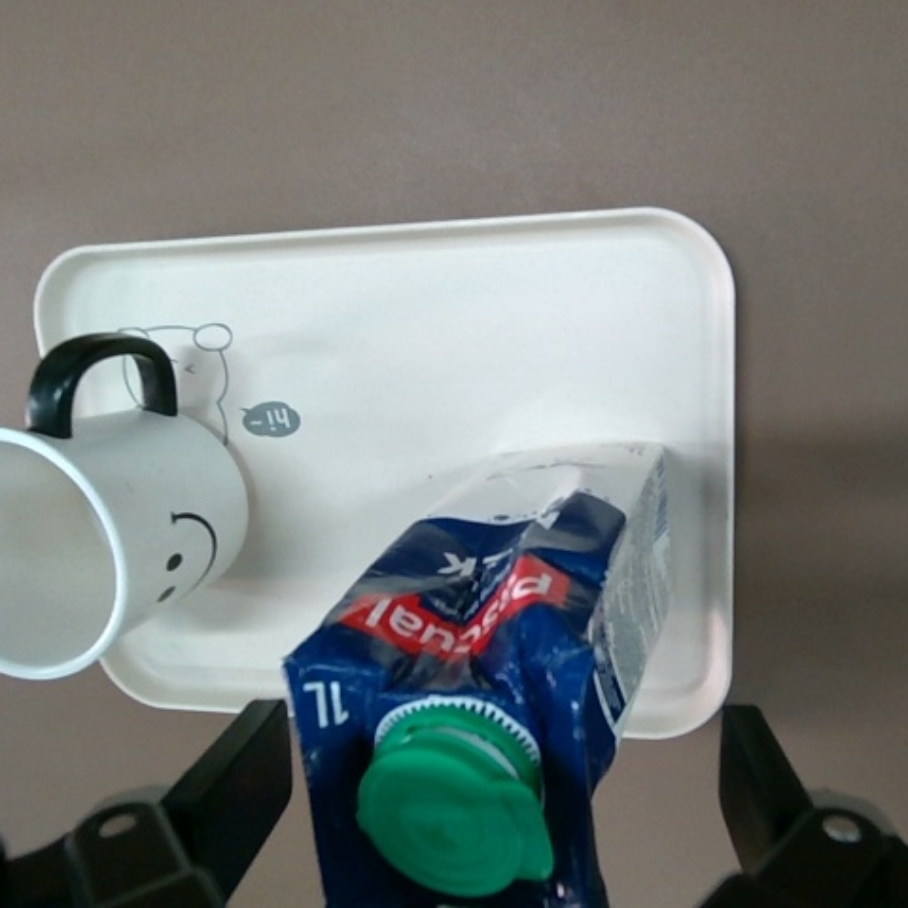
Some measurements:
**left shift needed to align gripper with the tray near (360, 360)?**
Yes.

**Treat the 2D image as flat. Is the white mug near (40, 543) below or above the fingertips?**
Above.

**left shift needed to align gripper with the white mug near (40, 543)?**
Yes.

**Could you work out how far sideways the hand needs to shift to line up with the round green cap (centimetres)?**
0.8 left

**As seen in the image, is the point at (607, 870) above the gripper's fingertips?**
No.

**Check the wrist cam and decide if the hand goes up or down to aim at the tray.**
up

